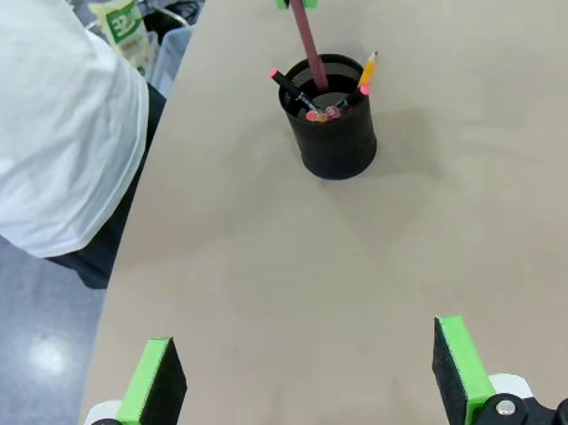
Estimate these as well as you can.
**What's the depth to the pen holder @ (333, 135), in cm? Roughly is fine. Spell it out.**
Forty-two centimetres.

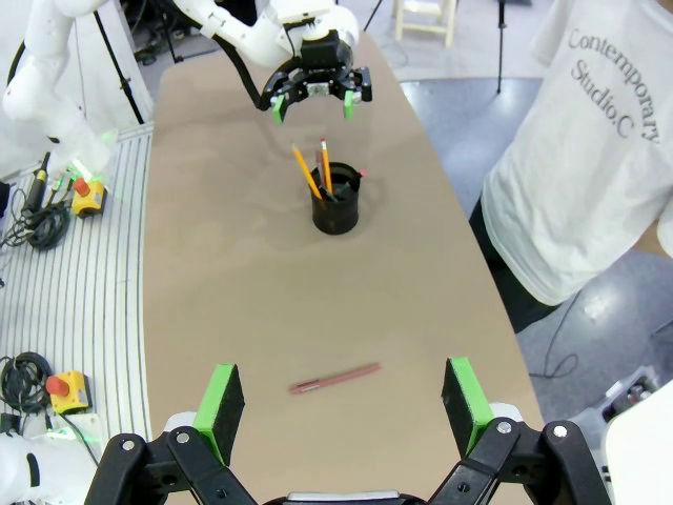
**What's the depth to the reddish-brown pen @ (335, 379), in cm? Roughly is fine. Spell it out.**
Fifty-five centimetres.

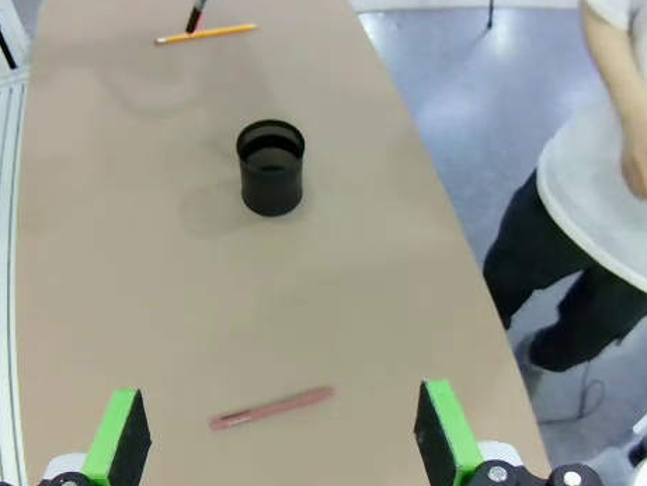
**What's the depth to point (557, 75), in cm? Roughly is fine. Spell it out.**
Two hundred twenty-eight centimetres.

